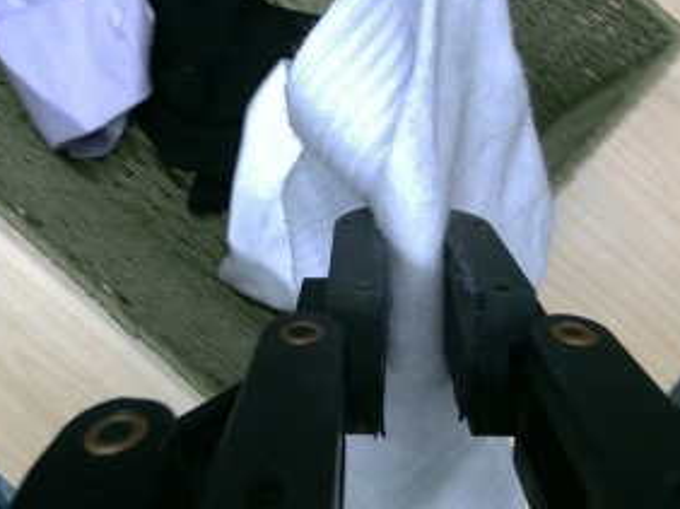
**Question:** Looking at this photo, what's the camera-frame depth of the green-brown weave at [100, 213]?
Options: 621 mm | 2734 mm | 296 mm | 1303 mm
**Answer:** 296 mm

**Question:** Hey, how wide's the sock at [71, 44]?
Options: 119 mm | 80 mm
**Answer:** 80 mm

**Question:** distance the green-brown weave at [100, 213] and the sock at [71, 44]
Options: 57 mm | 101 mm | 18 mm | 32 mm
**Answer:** 101 mm

